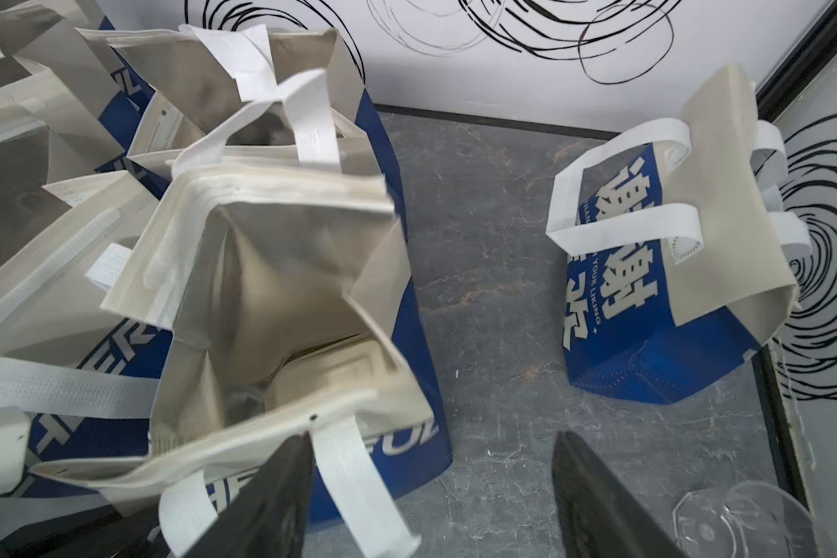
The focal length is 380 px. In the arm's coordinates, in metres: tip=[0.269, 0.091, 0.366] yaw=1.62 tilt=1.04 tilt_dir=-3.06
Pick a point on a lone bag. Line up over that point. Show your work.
Lone bag: pixel (667, 259)
Where the gripper would land: (454, 489)
Error right in the picture ≈ 0.171 m
Error up in the picture ≈ 0.139 m
Picture right, in the arm's axes = (cos(yaw), sin(yaw)) = (cos(1.62), sin(1.62)) = (-0.049, 0.999)
Picture up, in the arm's axes = (-sin(yaw), cos(yaw)) = (-0.999, -0.049)
Move = error right * picture right + error up * picture up = 0.171 * (-0.049, 0.999) + 0.139 * (-0.999, -0.049) = (-0.147, 0.164) m
New position = tip + move = (0.269, 0.091) + (-0.147, 0.164) = (0.122, 0.255) m
Distance to move = sqrt((-0.147)^2 + 0.164^2) = 0.220 m
Already lined up (within 0.02 m)? 0.220 >= 0.02, so no
